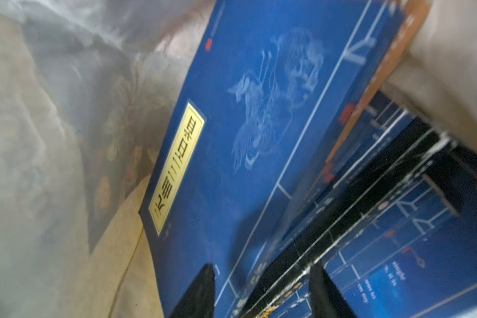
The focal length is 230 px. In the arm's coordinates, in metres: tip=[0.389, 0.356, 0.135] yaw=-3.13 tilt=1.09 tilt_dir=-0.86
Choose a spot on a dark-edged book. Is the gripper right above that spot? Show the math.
Dark-edged book: at (352, 219)
Going straight down, the gripper lands at: (372, 260)
Error right in the image ≈ 0.005 m, after correcting for the viewing angle (in raw pixels, the point is left of the landing spot)
Error up in the image ≈ 0.023 m
Image right, in the arm's axes = (cos(yaw), sin(yaw)) = (cos(-3.13), sin(-3.13)) = (-1.000, -0.012)
Image up, in the arm's axes = (-sin(yaw), cos(yaw)) = (0.012, -1.000)
Move = error right · image right + error up · image up = 0.005 · (-1.000, -0.012) + 0.023 · (0.012, -1.000) = (-0.005, -0.023) m
New position = tip + move = (0.389, 0.356) + (-0.005, -0.023) = (0.384, 0.333) m
Length of the move = √((-0.005)² + (-0.023)²) = 0.024 m
Lined up (within 0.02 m)? 0.024 ≥ 0.02, so no
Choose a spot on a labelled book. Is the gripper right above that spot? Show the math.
Labelled book: at (262, 107)
Going straight down, the gripper lands at: (372, 260)
Error right in the image ≈ 0.004 m
Error up in the image ≈ 0.069 m
Image right, in the arm's axes = (cos(yaw), sin(yaw)) = (cos(-3.13), sin(-3.13)) = (-1.000, -0.012)
Image up, in the arm's axes = (-sin(yaw), cos(yaw)) = (0.012, -1.000)
Move = error right · image right + error up · image up = 0.004 · (-1.000, -0.012) + 0.069 · (0.012, -1.000) = (-0.003, -0.069) m
New position = tip + move = (0.389, 0.356) + (-0.003, -0.069) = (0.386, 0.287) m
Length of the move = √((-0.003)² + (-0.069)²) = 0.069 m
Lined up (within 0.02 m)? 0.069 ≥ 0.02, so no
